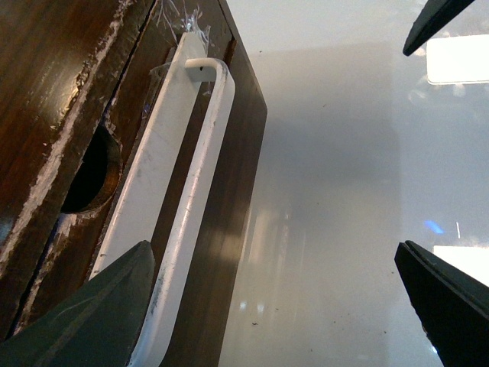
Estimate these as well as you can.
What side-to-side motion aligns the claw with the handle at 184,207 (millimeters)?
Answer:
Roughly 36 mm to the left for the handle at 184,207.
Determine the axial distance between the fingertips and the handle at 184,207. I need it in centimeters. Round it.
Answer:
Something like 4 cm.
